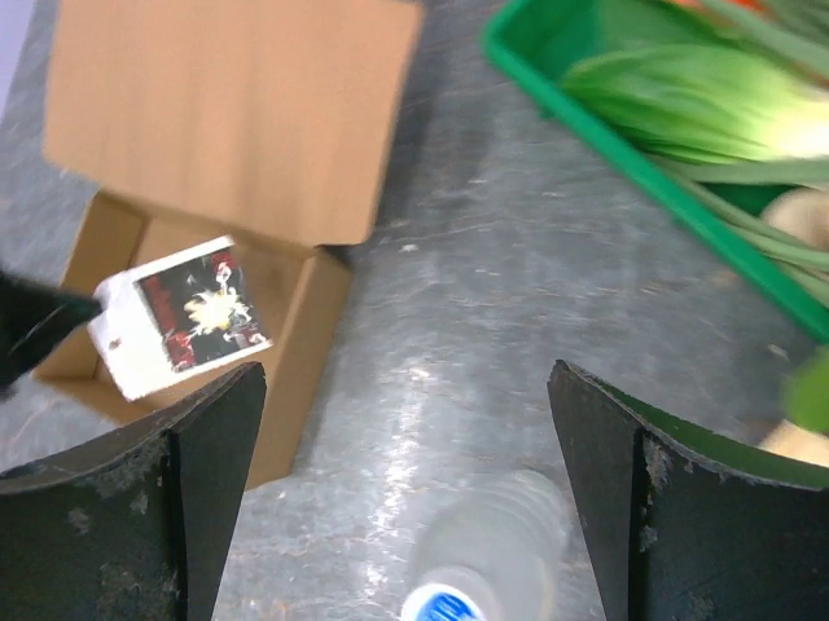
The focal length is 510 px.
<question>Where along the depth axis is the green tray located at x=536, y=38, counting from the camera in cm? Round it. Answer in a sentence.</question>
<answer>The camera sees the green tray located at x=536, y=38 at a depth of 38 centimeters.</answer>
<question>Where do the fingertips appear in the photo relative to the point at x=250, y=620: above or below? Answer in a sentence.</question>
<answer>In the photo, the fingertips are above the point at x=250, y=620.</answer>
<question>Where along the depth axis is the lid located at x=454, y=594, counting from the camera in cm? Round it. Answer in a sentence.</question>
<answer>The camera sees the lid located at x=454, y=594 at a depth of 17 centimeters.</answer>
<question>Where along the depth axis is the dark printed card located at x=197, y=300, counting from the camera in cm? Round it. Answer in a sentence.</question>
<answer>The camera sees the dark printed card located at x=197, y=300 at a depth of 39 centimeters.</answer>
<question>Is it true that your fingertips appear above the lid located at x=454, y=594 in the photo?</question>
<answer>Yes.</answer>
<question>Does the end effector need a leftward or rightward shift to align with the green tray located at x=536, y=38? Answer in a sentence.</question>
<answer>The side of the gripper that the green tray located at x=536, y=38 is on is the right.</answer>
